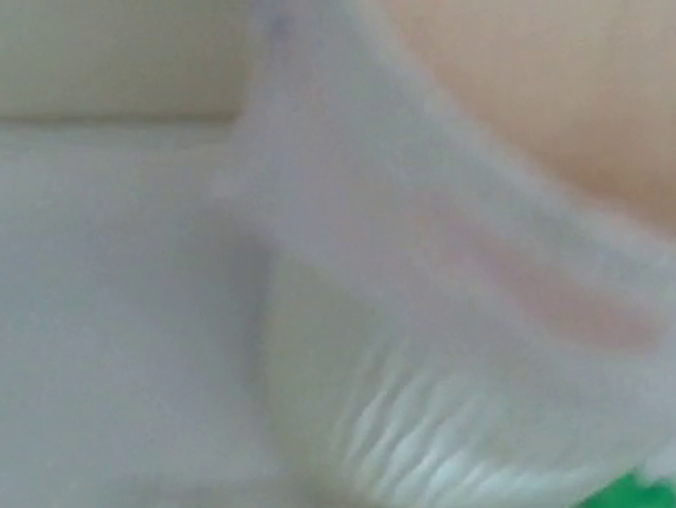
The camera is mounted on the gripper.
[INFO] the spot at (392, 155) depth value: 242 millimeters
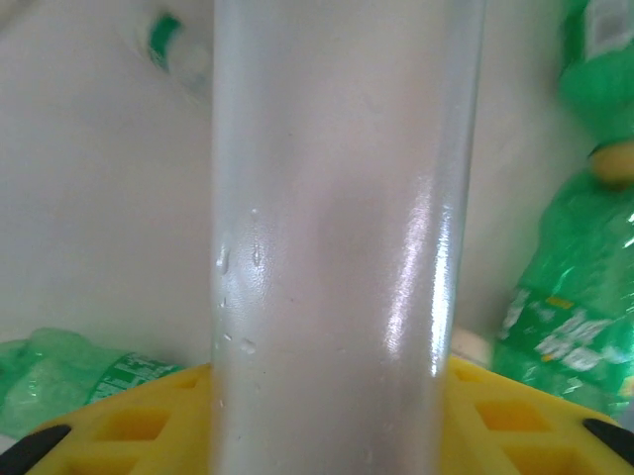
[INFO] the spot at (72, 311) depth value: 278 millimeters
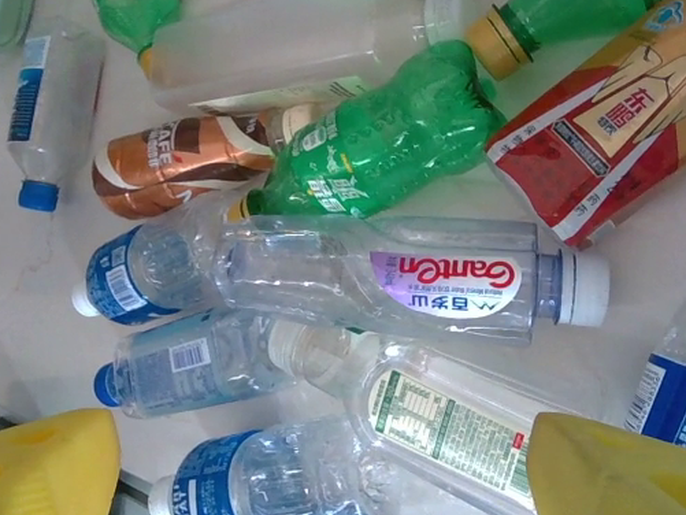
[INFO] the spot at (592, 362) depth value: 254 millimeters
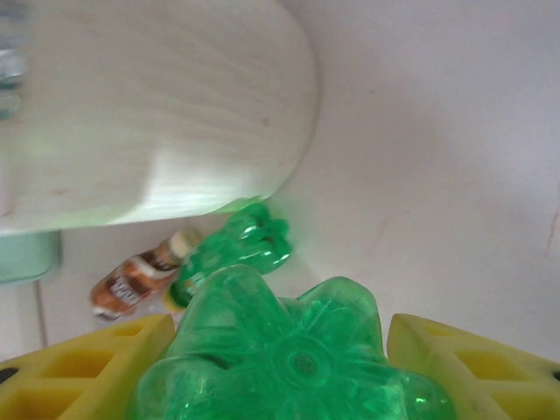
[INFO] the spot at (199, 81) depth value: 188 millimeters
